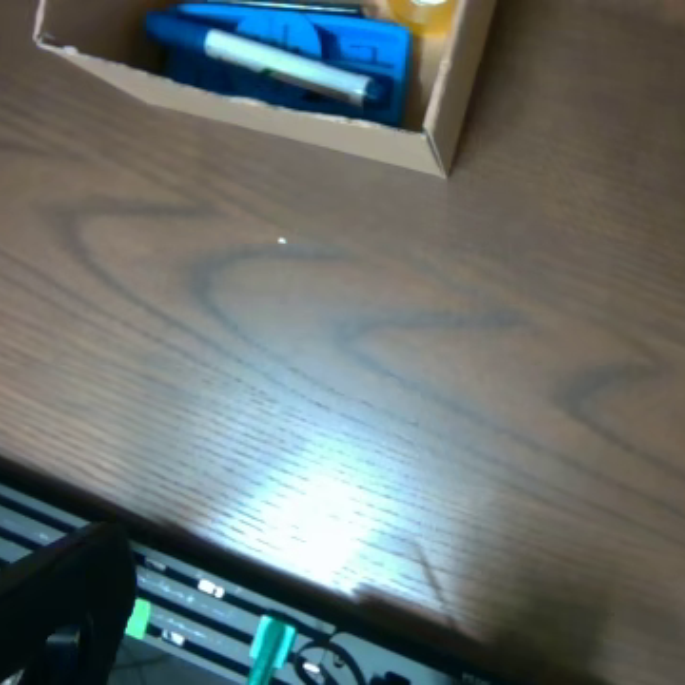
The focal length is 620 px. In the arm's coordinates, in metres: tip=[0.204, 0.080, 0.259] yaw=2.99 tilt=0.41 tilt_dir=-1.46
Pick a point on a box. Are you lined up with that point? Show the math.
Box: pixel (88, 29)
Going straight down, the gripper lands at: (467, 382)
Error right in the picture ≈ -0.187 m
Error up in the picture ≈ 0.181 m
Picture right, in the arm's axes = (cos(yaw), sin(yaw)) = (cos(2.99), sin(2.99)) = (-0.989, 0.151)
Picture up, in the arm's axes = (-sin(yaw), cos(yaw)) = (-0.151, -0.989)
Move = error right · picture right + error up · picture up = -0.187 · (-0.989, 0.151) + 0.181 · (-0.151, -0.989) = (0.158, -0.207) m
Target = tip + move = (0.204, 0.080) + (0.158, -0.207) = (0.362, -0.127) m
Distance to move = √(0.158² + (-0.207)²) = 0.260 m
Lined up (within 0.02 m)? 0.260 ≥ 0.02, so no
